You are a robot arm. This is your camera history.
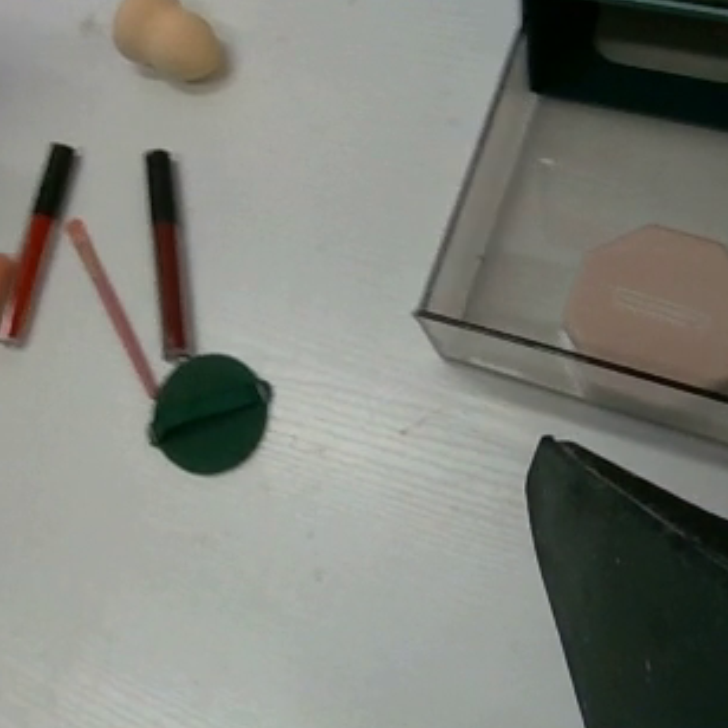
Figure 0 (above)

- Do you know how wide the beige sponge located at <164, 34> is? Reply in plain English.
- My estimate is 37 millimetres.
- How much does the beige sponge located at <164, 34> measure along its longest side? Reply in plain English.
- Roughly 56 millimetres.
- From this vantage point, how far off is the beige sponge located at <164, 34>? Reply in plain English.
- The beige sponge located at <164, 34> sits about 438 millimetres away.
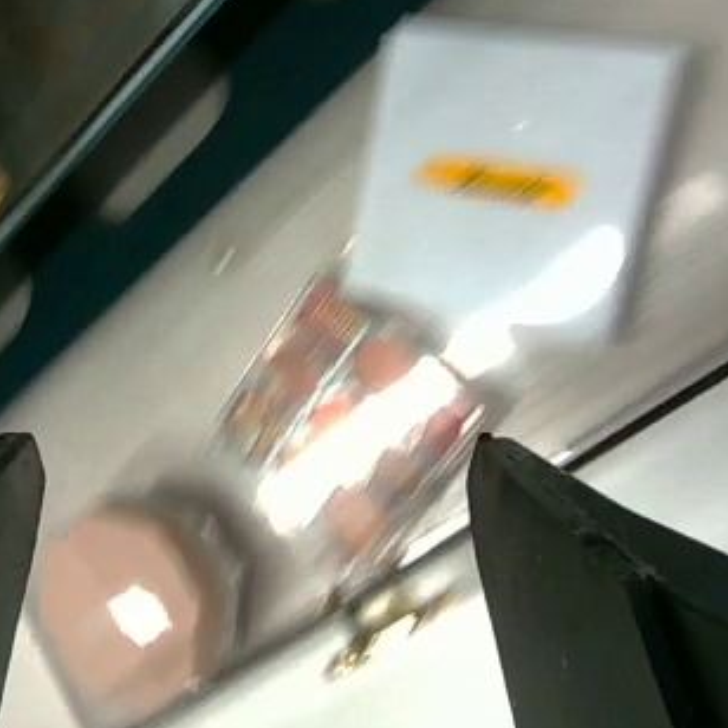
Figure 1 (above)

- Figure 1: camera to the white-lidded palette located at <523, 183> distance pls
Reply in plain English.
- I'd estimate 255 millimetres.
